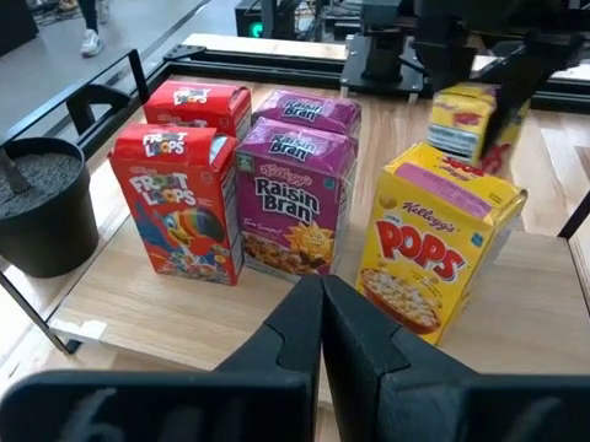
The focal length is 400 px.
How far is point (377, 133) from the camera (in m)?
0.560
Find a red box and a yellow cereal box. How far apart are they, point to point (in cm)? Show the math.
Red box: at (171, 161), depth ≈ 25.0 cm
Yellow cereal box: at (448, 208), depth ≈ 22.2 cm
Gap in the image plane ≈ 16.5 cm
Depth gap = 25.0 - 22.2 = 2.8 cm
Total distance = √(gap in the image plane² + depth gap²) = √(16.5² + 2.8²) = 16.7 cm
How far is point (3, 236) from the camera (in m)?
0.328
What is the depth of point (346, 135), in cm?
26.9
